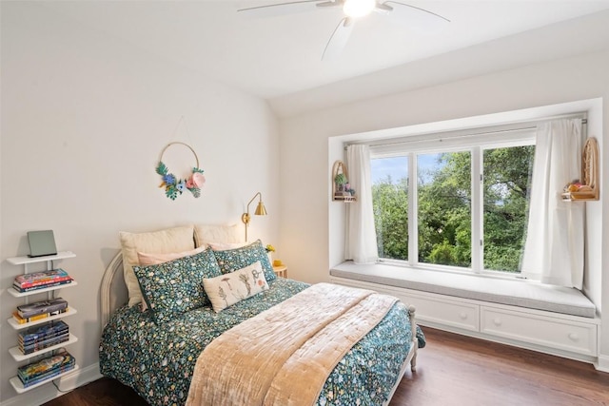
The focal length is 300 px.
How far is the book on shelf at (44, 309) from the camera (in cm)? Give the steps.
Edge pixels: (17, 313), (67, 302)
Real span ~ 32.9 cm
Span in pixels = sqrt((67 - 17)**2 + (313 - 302)**2) = 51 px
Depth = focal length * real span / span in pixels = 300 * 32.9 / 51 = 193.5 cm
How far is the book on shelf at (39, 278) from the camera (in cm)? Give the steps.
Edge pixels: (14, 282), (68, 274)
Real span ~ 34.8 cm
Span in pixels = sqrt((68 - 14)**2 + (282 - 274)**2) = 55 px
Depth = focal length * real span / span in pixels = 300 * 34.8 / 55 = 189.8 cm
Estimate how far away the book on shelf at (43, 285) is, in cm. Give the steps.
Edge pixels: (13, 288), (74, 281)
Real span ~ 38.4 cm
Span in pixels = sqrt((74 - 13)**2 + (288 - 281)**2) = 61 px
Depth = focal length * real span / span in pixels = 300 * 38.4 / 61 = 188.9 cm
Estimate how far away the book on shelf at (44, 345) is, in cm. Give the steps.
Edge pixels: (20, 351), (70, 334)
Real span ~ 32.9 cm
Span in pixels = sqrt((70 - 20)**2 + (351 - 334)**2) = 53 px
Depth = focal length * real span / span in pixels = 300 * 32.9 / 53 = 186.2 cm
